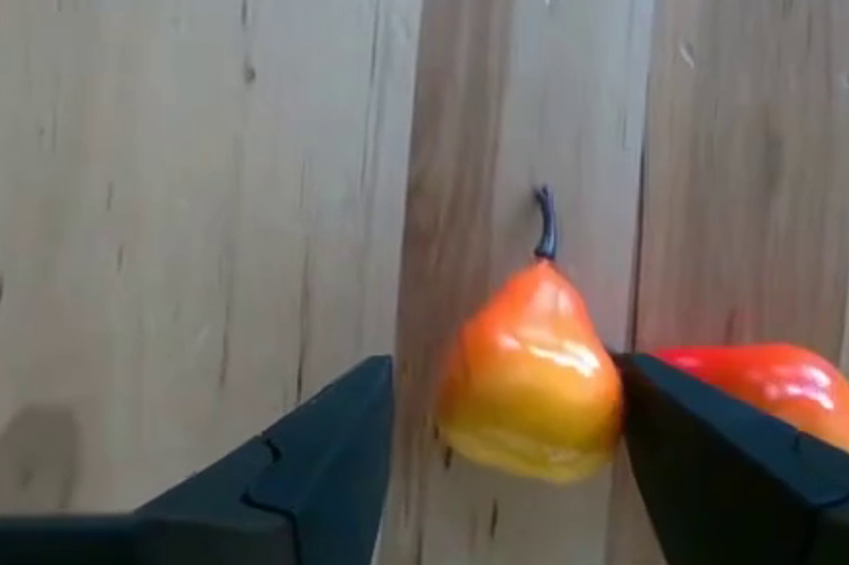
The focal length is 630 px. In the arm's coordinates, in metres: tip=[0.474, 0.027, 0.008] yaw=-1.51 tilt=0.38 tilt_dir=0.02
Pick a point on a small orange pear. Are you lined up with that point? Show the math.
Small orange pear: at (531, 379)
Going straight down, the gripper lands at: (518, 375)
Offset right in the picture ≈ -0.001 m
Offset up in the picture ≈ 0.002 m
Picture right, in the arm's axes = (cos(yaw), sin(yaw)) = (cos(-1.51), sin(-1.51)) = (0.061, -0.998)
Picture up, in the arm's axes = (-sin(yaw), cos(yaw)) = (0.998, 0.061)
Move = offset right × picture right + offset up × picture up = -0.001 × (0.061, -0.998) + 0.002 × (0.998, 0.061) = (0.002, 0.001) m
Target = tip + move = (0.474, 0.027) + (0.002, 0.001) = (0.476, 0.028) m
Distance to move = √(0.002² + 0.001²) = 0.002 m
Lined up (within 0.02 m)? 0.002 < 0.02, so yes
